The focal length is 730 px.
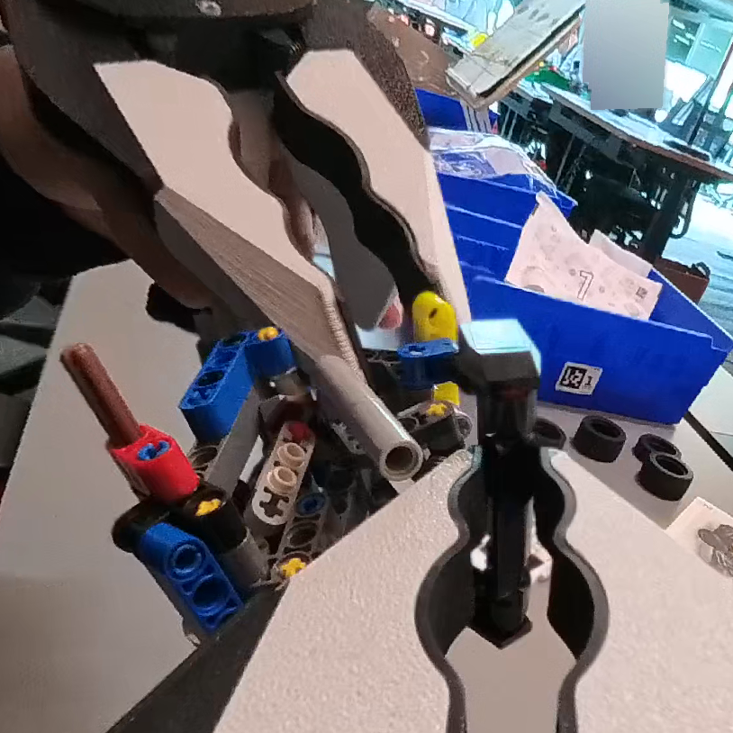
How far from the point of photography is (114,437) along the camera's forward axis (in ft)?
0.400

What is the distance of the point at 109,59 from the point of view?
206 millimetres

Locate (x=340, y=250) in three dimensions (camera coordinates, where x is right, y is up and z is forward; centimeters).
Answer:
(-0.5, 3.2, 23.5)

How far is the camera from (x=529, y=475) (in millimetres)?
128

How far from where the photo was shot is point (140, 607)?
35.1 centimetres

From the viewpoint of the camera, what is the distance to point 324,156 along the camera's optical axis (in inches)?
8.37

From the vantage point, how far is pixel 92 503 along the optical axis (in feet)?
1.353

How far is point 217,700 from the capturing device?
0.077m

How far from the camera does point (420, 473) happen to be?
14.6cm

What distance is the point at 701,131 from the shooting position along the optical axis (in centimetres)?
403.4
